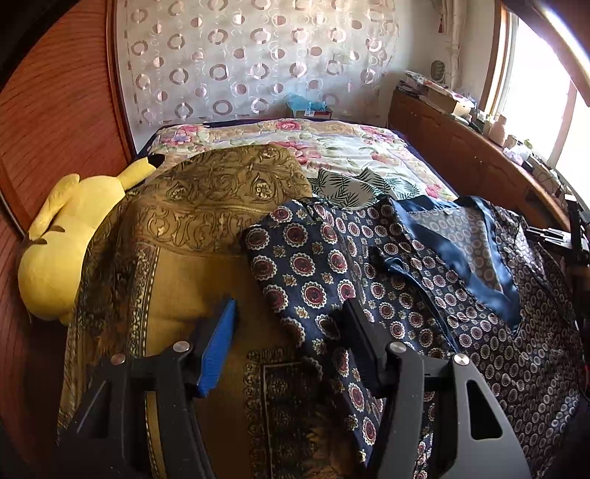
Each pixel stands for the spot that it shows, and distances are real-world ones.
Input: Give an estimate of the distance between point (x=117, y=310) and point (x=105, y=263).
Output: approx 0.043 metres
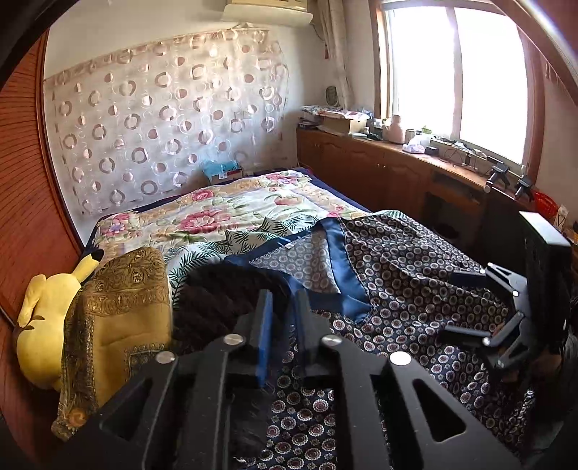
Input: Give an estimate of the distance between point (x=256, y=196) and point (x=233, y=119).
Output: approx 1.029 metres
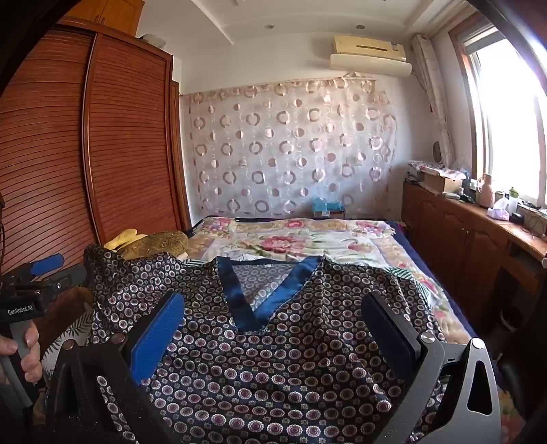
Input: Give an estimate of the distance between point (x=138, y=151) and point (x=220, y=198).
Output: approx 1.351 metres
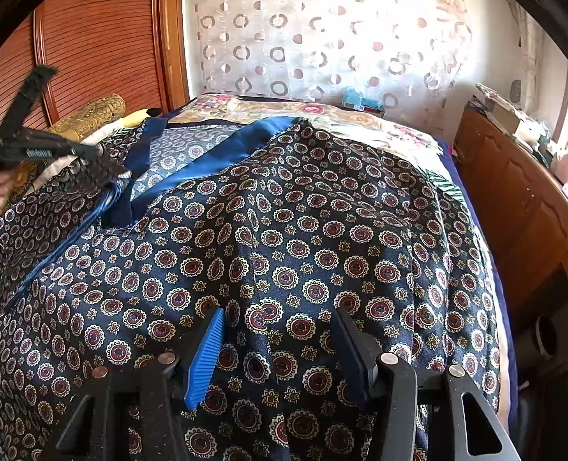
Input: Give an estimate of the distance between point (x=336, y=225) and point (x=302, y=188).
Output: approx 0.050 metres
